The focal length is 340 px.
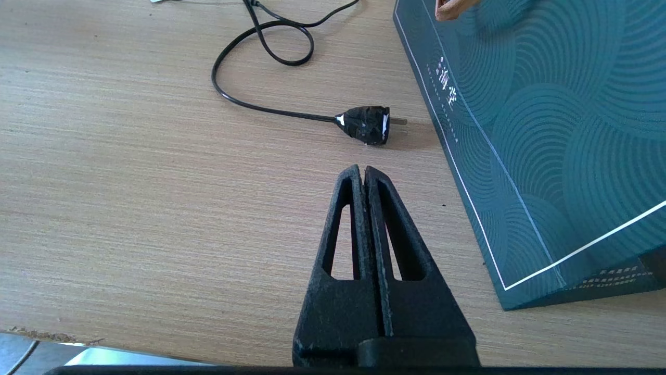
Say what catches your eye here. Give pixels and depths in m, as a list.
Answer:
- black plug (367, 124): 0.268 m

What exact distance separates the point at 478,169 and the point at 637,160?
11.0cm

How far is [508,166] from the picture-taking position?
0.203m

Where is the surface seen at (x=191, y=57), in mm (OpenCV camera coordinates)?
(-141, -130, 328)

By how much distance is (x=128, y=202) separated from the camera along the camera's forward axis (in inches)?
9.78

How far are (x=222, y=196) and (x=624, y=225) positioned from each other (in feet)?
0.775

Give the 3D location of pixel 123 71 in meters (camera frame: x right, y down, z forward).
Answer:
(-0.201, -0.111, 0.315)

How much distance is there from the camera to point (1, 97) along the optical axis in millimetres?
293

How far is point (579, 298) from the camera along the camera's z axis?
0.718ft

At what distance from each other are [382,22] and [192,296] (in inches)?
12.96

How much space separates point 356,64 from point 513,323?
0.261 metres

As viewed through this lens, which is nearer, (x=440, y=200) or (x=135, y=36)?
(x=440, y=200)

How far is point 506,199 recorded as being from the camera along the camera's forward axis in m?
0.209

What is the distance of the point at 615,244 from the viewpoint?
14.0 centimetres

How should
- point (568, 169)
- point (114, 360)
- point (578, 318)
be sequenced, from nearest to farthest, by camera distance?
point (568, 169)
point (114, 360)
point (578, 318)

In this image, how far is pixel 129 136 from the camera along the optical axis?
10.93 inches

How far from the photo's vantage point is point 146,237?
23.6 centimetres

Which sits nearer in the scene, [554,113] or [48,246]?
[554,113]
